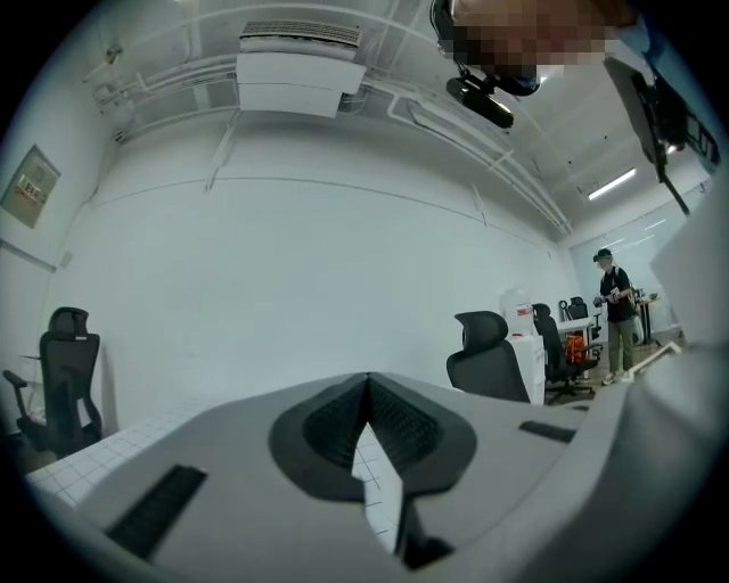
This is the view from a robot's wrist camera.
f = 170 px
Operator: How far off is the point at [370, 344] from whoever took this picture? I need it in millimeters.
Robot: 943 mm
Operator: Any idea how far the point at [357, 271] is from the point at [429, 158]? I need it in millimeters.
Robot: 1515 mm
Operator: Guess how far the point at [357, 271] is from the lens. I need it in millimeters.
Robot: 980 mm
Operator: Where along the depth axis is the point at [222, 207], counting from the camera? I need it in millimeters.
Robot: 760 mm
